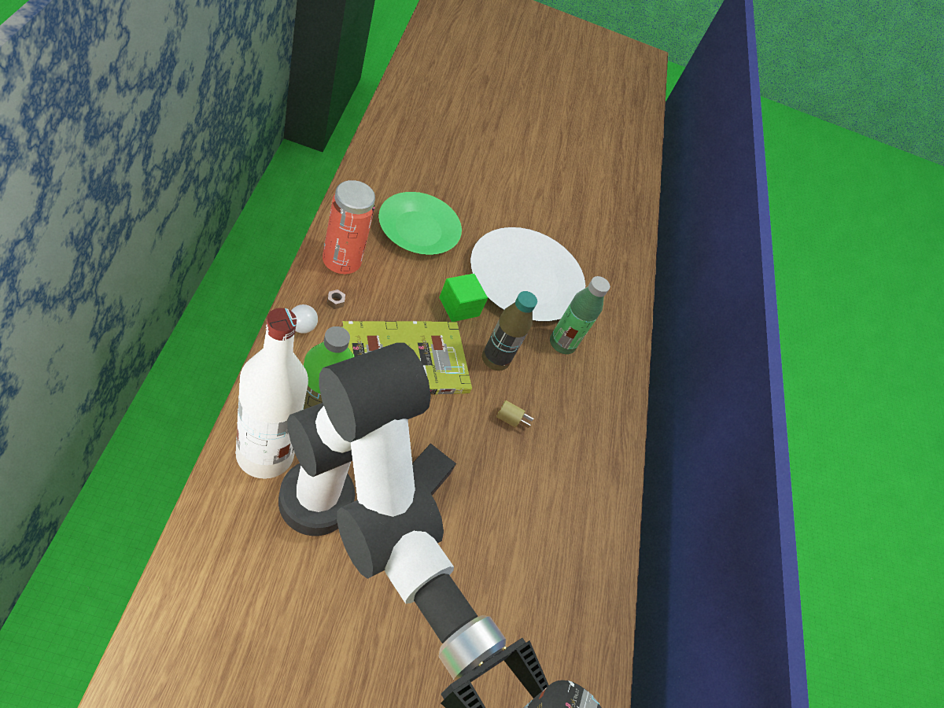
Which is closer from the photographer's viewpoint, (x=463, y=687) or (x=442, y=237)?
(x=463, y=687)

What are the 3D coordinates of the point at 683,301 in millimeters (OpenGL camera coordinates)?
(397, 98, -1422)

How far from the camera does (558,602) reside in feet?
3.314

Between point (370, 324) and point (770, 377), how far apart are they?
582 mm

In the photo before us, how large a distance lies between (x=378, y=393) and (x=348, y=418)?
0.036 metres

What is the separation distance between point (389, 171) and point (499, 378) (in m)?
0.469

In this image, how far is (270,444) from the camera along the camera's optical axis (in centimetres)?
91.8

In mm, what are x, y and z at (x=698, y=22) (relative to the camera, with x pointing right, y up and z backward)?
(951, 1394, -3178)

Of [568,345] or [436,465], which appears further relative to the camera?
[568,345]

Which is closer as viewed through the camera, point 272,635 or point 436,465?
point 272,635

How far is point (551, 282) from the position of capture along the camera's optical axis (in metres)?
1.339

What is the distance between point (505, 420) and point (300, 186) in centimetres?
142.4

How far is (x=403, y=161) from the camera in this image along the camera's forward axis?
1.419 m

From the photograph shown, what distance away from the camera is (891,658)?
6.320 feet

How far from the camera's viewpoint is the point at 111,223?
4.329ft

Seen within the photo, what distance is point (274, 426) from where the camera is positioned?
88.6 cm

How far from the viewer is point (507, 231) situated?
1.363 m
